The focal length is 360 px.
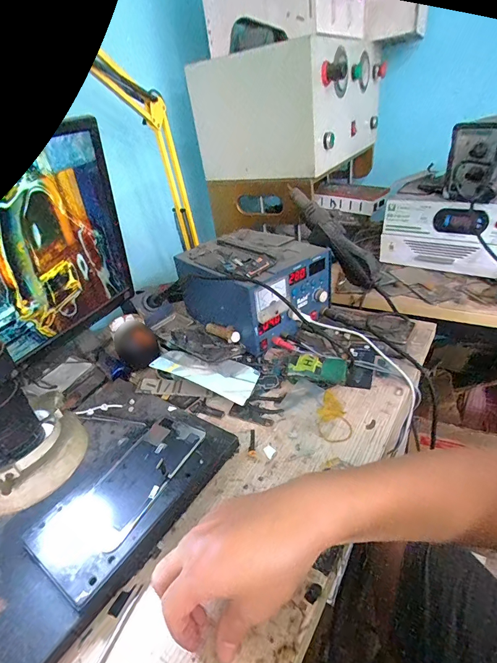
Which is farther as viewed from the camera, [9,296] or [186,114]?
[186,114]

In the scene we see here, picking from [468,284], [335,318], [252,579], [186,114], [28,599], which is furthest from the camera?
[186,114]

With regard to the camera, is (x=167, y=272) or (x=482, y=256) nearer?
(x=482, y=256)

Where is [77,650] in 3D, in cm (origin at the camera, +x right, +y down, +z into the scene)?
(-14.4, 26.8, 30.0)

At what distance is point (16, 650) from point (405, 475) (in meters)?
0.35

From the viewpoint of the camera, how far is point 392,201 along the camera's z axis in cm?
77.8

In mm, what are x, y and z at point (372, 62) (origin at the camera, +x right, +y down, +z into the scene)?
(303, -657, 871)

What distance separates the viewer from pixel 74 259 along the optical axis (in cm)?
56.2

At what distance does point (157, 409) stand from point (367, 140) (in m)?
0.89

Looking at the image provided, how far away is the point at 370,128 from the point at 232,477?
3.097 ft

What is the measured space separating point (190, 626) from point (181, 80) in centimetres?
95.5

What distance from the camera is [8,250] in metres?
0.47

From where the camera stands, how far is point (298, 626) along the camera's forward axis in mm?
293

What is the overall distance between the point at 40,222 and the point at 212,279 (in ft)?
0.84

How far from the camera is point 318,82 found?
64.8 cm

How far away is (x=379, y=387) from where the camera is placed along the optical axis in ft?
1.64

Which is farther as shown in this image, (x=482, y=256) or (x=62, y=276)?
(x=482, y=256)

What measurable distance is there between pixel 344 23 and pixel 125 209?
2.133ft

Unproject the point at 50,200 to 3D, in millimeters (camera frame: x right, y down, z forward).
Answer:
(-278, -184, 499)

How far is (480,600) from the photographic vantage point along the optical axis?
482mm

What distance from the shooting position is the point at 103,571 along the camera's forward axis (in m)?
0.31

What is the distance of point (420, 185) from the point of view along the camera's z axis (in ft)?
2.56

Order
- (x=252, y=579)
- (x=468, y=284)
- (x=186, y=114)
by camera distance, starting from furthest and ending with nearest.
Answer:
(x=186, y=114), (x=468, y=284), (x=252, y=579)
